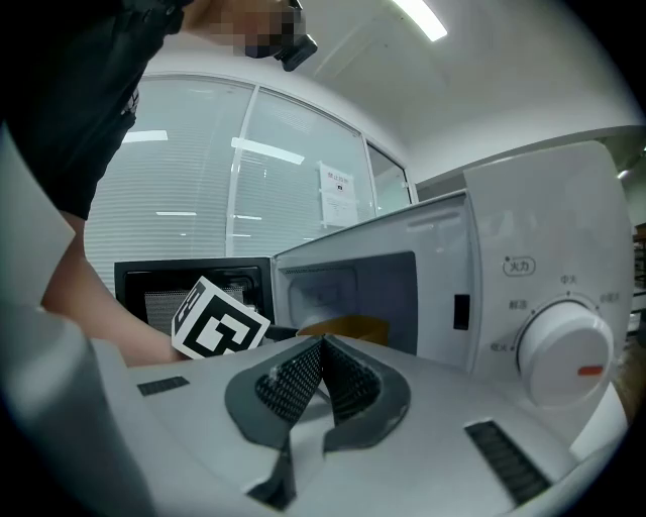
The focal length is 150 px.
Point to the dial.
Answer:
(565,348)

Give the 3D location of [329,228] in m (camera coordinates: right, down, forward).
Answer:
(0.036, -0.184, 0.957)

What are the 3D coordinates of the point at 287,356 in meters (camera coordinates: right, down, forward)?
(-0.019, 0.051, 0.069)

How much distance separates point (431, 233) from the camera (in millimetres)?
86

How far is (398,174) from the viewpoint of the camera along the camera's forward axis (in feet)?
5.750

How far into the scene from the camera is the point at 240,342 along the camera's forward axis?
14.8 centimetres

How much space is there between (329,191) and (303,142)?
0.402 m

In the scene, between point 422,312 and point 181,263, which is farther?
point 181,263

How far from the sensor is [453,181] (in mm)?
1863

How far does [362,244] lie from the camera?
132 mm

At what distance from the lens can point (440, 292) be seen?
0.277 feet

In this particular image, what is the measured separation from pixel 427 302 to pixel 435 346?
0.112 feet

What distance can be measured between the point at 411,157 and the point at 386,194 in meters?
1.137

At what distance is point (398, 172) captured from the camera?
176.1 centimetres

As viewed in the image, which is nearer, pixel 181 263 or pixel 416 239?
pixel 416 239

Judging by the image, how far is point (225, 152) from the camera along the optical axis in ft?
2.092

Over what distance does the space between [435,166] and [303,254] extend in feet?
7.925

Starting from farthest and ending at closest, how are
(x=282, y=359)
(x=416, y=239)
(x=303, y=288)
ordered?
(x=303, y=288) → (x=416, y=239) → (x=282, y=359)
